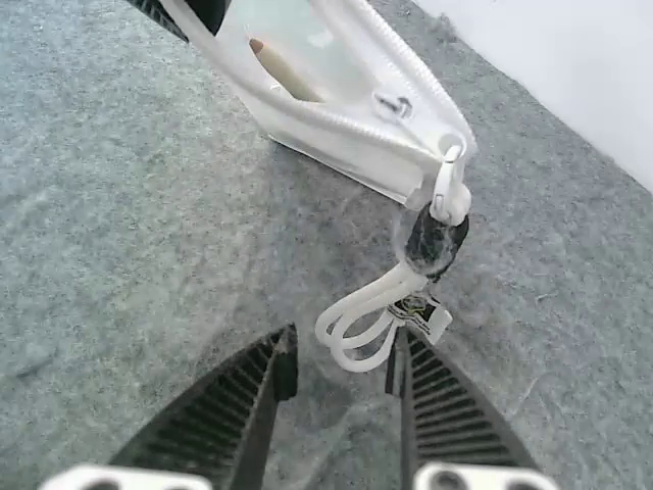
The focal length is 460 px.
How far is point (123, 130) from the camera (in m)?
0.31
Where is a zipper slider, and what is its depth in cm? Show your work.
Pixel: (445, 143)
Edges: (405, 97), (467, 212)
Size in the image = √((467 − 405)² + (212 − 97)²) = 131 px
Physical size ≈ 4.0 cm
Distance = focal length × physical size ÷ size in the image = 460 × 4.0 ÷ 131 = 14.0 cm
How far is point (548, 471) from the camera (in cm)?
23.7
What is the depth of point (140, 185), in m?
0.29
